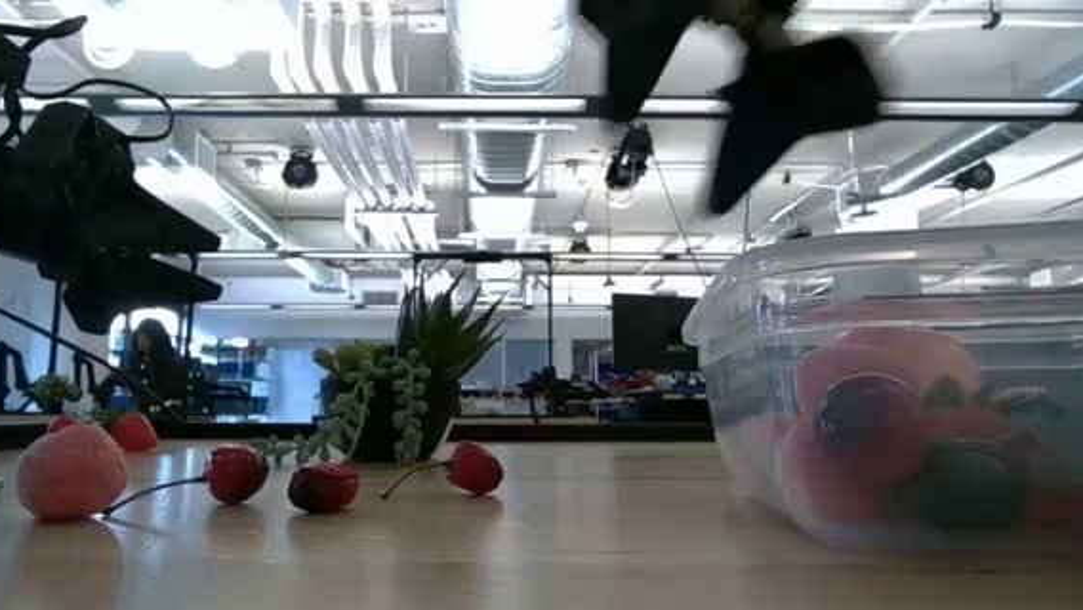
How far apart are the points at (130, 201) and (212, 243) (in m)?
0.051
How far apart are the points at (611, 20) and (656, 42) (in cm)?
2.7
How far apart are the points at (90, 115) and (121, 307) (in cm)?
14.6
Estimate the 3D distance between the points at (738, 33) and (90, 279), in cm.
43.1
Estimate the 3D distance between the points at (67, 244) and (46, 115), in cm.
9.0
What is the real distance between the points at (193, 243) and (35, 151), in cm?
9.4
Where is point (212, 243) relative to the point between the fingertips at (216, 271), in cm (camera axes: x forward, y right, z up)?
-2.8, 1.0, 1.5
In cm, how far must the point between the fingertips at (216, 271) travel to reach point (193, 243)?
3.8
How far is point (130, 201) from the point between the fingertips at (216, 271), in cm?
6.9
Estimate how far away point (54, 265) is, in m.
0.405
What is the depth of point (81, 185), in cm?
35.5
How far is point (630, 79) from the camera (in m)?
0.213
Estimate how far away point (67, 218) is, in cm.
38.2
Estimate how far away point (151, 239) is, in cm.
38.0
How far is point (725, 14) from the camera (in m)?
0.267
